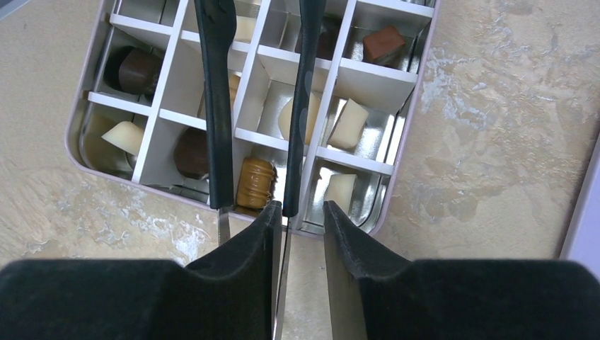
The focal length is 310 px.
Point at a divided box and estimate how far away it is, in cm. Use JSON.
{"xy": [382, 79], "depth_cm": 16.4}
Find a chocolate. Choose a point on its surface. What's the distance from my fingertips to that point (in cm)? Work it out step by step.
Where the fingertips would meet: at (302, 206), depth: about 15.0 cm
Chocolate: at (256, 183), depth: about 19.1 cm
Ahead = object depth - fingertip depth = 19.1 - 15.0 = 4.1 cm
Right of the fingertips: about -2.9 cm
Down from the fingertips: about -1.0 cm
Straight-line distance = sqrt(ahead^2 + right^2 + down^2) = sqrt(4.1^2 + (-2.9)^2 + (-1.0)^2) = 5.1 cm
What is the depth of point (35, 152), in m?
0.234
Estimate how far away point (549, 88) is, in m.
0.200
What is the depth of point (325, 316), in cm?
20.9
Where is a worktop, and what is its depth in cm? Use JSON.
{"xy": [495, 142], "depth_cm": 20.2}
